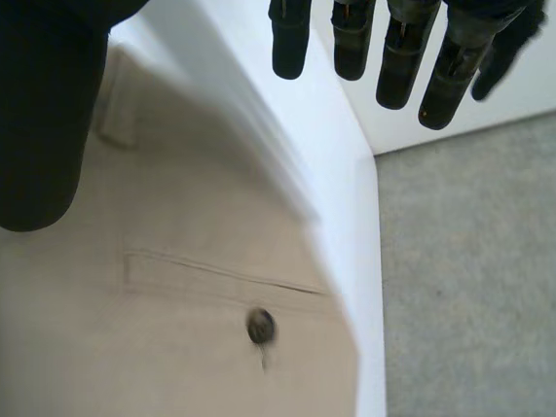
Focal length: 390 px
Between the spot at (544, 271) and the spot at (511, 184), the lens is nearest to the spot at (544, 271).
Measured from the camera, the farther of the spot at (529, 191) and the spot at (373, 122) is the spot at (373, 122).
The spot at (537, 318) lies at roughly 56.7 centimeters from the camera.
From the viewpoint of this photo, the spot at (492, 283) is 62.7 centimeters away.
